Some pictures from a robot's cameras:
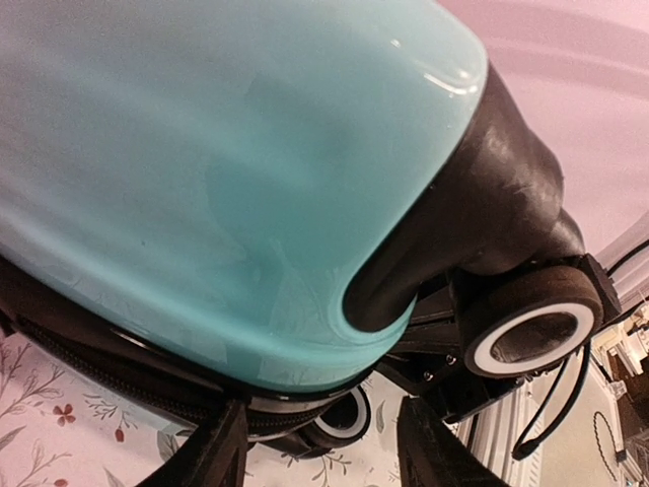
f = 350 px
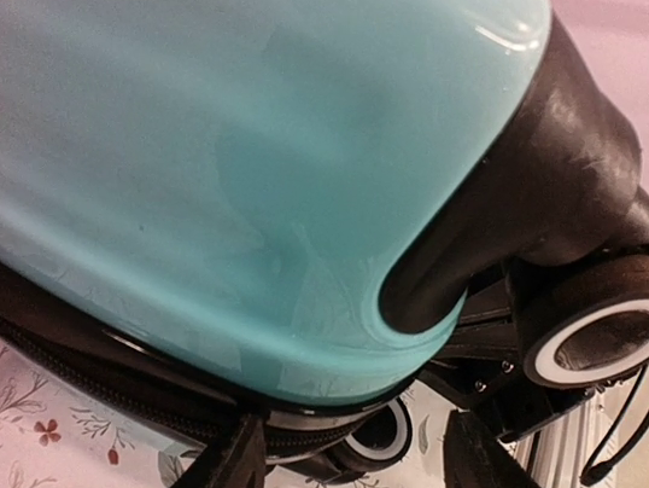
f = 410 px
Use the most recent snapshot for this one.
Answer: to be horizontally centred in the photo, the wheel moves left.
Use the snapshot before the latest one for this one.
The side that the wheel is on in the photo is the right.
